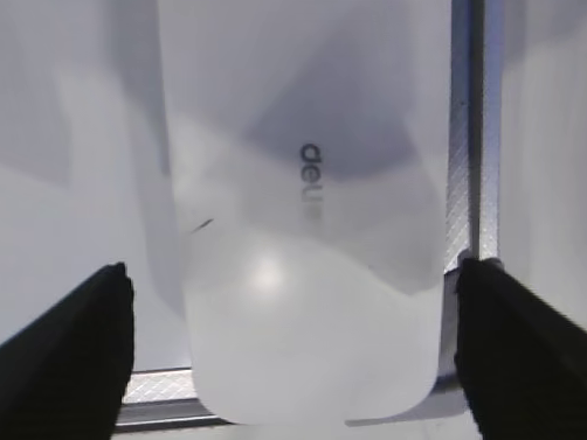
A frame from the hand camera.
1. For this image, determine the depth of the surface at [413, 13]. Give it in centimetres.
11.8
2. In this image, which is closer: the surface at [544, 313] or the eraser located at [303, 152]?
surface at [544, 313]
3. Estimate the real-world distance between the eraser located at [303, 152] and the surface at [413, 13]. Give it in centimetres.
3.7
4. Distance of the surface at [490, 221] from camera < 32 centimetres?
yes
